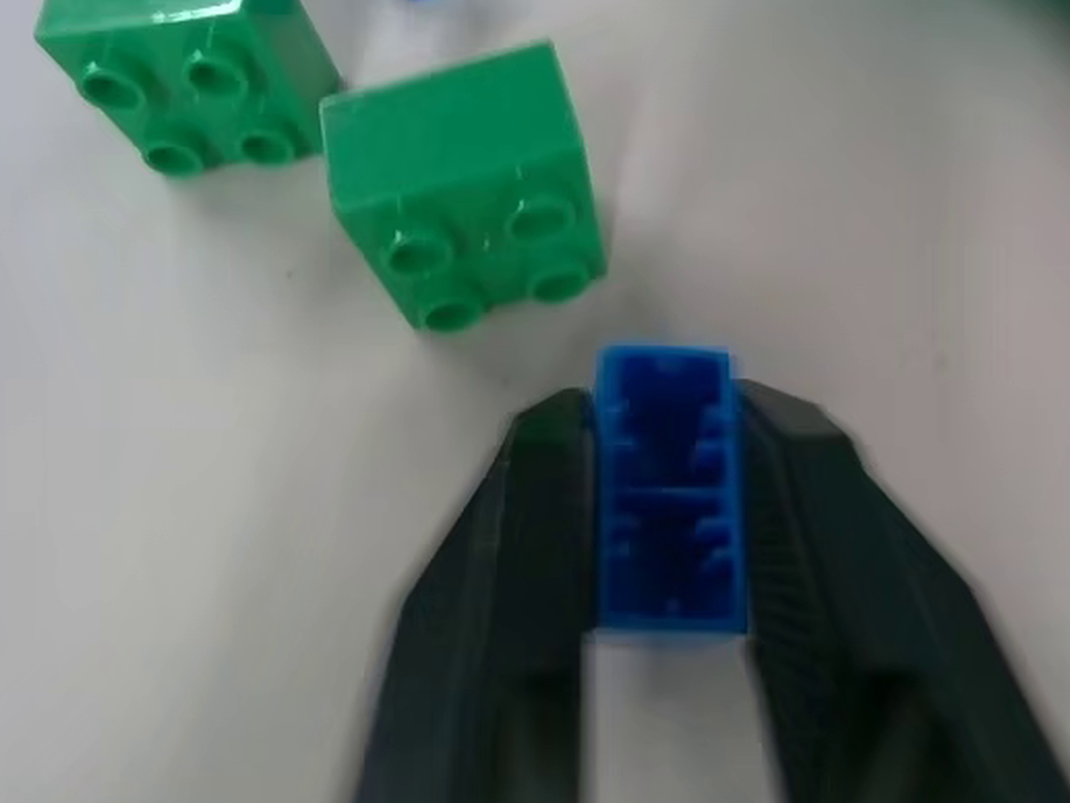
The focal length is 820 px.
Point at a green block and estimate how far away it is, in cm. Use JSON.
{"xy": [185, 36], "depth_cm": 12.2}
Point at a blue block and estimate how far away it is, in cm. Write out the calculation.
Location: (667, 402)
Edges: (667, 349), (673, 631)
Apparent size = sqrt((673 - 667)^2 + (631 - 349)^2) = 282 px
Actual size: about 3.1 cm
Depth = focal length * actual size / apparent size = 820 * 3.1 / 282 = 9.0 cm
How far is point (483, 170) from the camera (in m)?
0.106
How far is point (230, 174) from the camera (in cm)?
15.1
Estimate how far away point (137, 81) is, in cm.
12.5
